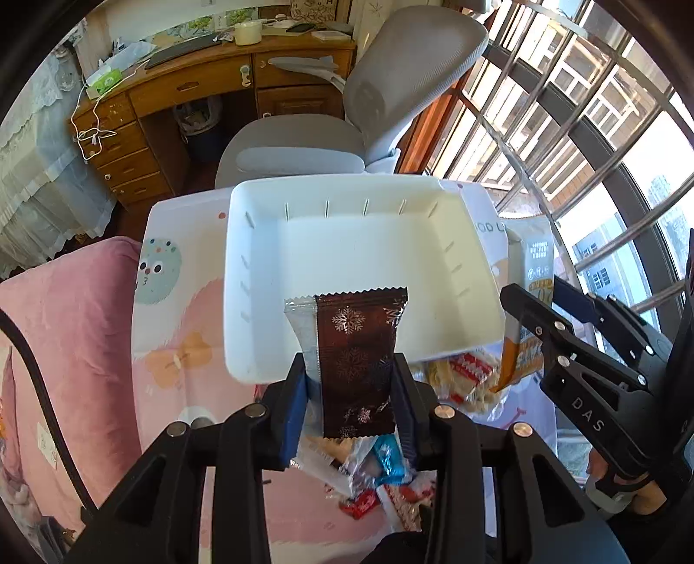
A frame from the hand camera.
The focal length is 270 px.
In the real scene, the brown snowflake packet at (358, 360) and the surface at (347, 263) are separated by 28.0 centimeters, point to point.
Between the surface at (346, 316) and the white tray at (260, 260), the one lying at greater depth is the white tray at (260, 260).
The camera sees the brown snowflake packet at (358, 360) at a depth of 10.3 centimeters.
The surface at (323, 118) has a depth from the camera of 77.0 centimeters.
The distance from the camera to the surface at (331, 191) is 34.9 centimeters.
From the viewpoint of this photo, the surface at (353, 208) is 39.0 centimeters away.
